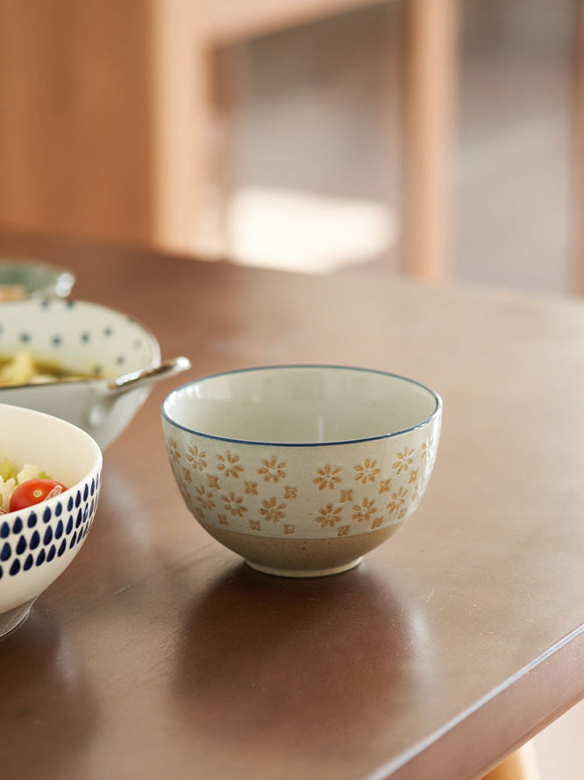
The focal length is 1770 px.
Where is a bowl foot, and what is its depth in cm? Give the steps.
Location: (304, 570)
Opposite edges: (250, 567), (359, 563)
Size in the image = √((359 - 250)² + (567 - 563)²) = 109 px
True size ≈ 4.7 cm
Distance from the camera = focal length × true size / size in the image = 1770 × 4.7 / 109 = 76.3 cm
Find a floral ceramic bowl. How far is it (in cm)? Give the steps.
Location: (302, 460)
Opposite edges: (170, 463), (433, 457)
Size in the image = √((433 - 170)² + (463 - 457)²) = 263 px
True size ≈ 11.1 cm
Distance from the camera = focal length × true size / size in the image = 1770 × 11.1 / 263 = 74.7 cm
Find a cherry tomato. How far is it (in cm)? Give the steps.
Location: (33, 492)
Opposite edges: (10, 502), (60, 483)
Size in the image = √((60 - 10)² + (502 - 483)²) = 53 px
True size ≈ 2.2 cm
Distance from the camera = focal length × true size / size in the image = 1770 × 2.2 / 53 = 73.5 cm
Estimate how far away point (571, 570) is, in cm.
77.0
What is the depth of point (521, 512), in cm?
83.3
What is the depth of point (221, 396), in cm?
81.1
